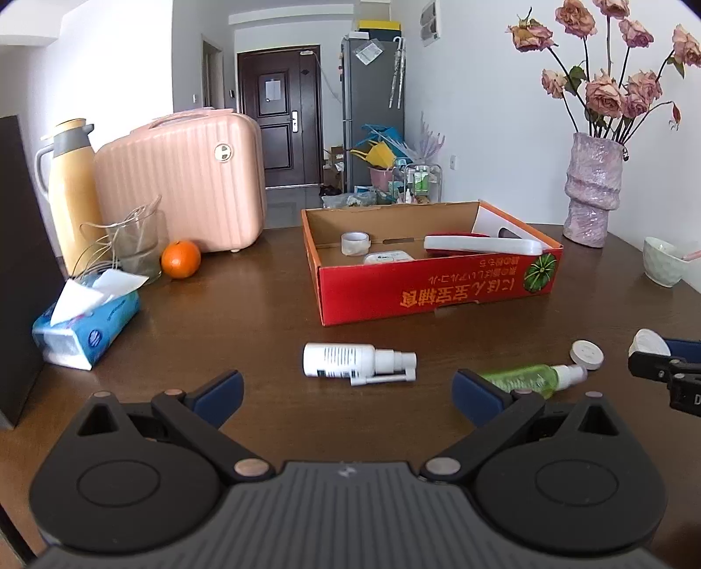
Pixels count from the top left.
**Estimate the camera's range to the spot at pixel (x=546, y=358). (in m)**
It's about 0.292 m away.

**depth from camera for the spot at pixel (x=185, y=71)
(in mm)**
About 2181 mm.

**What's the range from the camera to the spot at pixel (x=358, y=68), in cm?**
248.4 cm, roughly.

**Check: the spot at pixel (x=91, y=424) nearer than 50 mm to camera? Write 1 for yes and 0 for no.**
0

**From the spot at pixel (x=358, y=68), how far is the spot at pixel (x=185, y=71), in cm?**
It comes to 159.3 cm.

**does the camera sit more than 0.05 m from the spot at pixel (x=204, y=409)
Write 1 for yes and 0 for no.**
1

